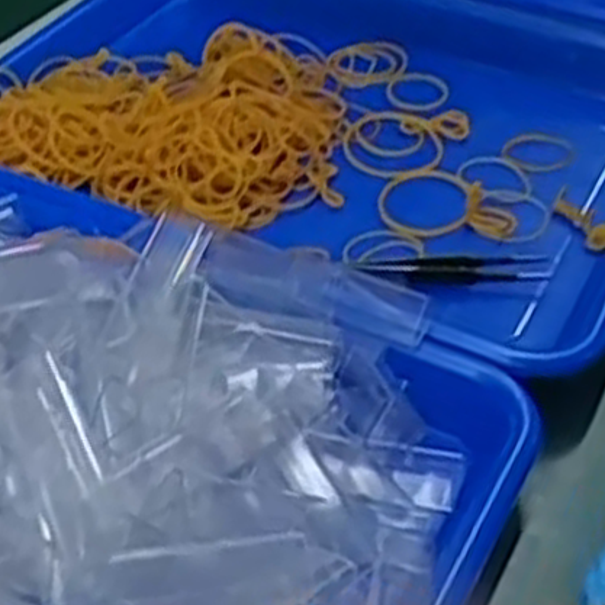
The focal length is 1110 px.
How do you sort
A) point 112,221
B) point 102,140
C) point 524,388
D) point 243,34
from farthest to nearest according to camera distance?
point 243,34 > point 102,140 > point 112,221 > point 524,388

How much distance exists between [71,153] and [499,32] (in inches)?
9.35

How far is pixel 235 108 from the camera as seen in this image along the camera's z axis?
1.688 ft

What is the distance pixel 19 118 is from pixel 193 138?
8.3 centimetres

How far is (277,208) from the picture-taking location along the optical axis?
0.499m

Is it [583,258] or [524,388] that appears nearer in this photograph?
[524,388]

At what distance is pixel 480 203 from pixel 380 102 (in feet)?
0.322

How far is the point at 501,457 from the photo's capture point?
14.71 inches

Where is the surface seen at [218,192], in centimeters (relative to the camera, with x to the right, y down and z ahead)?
(-3.7, -4.9, 48.9)

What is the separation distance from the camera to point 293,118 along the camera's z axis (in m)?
0.522

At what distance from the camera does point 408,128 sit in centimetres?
54.5

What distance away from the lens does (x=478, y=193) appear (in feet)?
1.662

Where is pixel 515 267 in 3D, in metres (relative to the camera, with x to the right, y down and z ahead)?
(0.090, -0.015, 0.470)

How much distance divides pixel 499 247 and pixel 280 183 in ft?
0.335

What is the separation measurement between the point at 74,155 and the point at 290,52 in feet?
0.471

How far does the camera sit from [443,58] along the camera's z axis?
0.587 meters

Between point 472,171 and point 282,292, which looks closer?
point 282,292

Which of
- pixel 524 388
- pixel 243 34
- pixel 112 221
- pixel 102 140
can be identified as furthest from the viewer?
pixel 243 34

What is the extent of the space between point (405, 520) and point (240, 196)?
0.185 m

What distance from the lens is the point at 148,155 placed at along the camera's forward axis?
0.494m

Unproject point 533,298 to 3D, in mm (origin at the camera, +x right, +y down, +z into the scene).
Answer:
(95, -2, 463)

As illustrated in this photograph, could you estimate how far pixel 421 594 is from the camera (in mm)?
366

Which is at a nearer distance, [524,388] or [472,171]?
[524,388]
